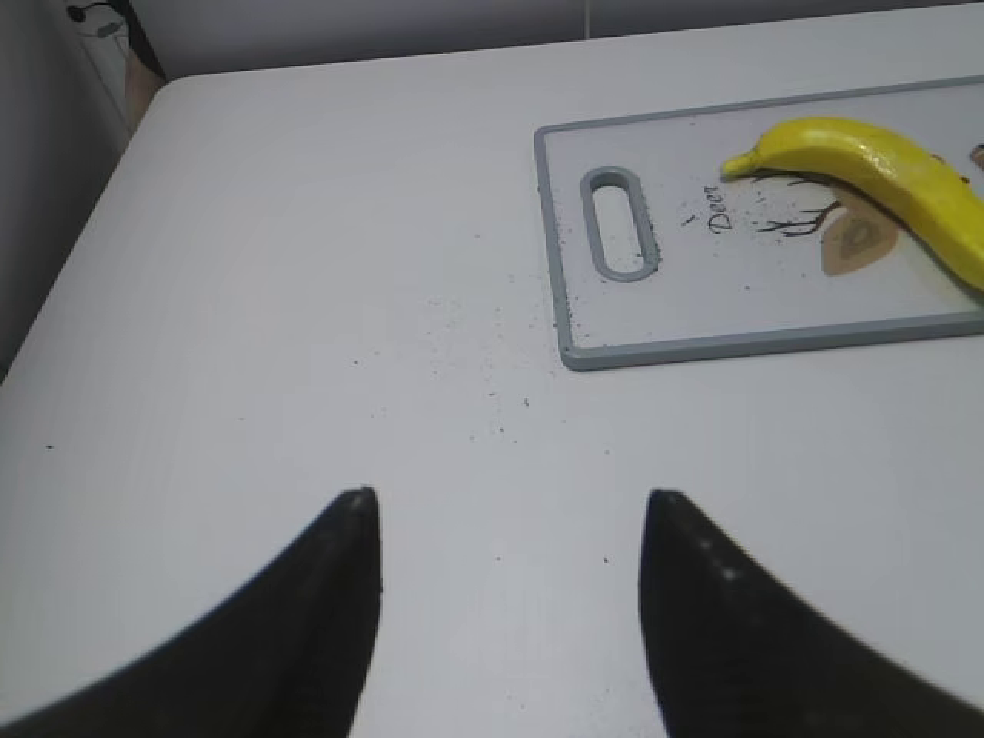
Fingertips to the banana, what's the distance in mm?

About 439 mm

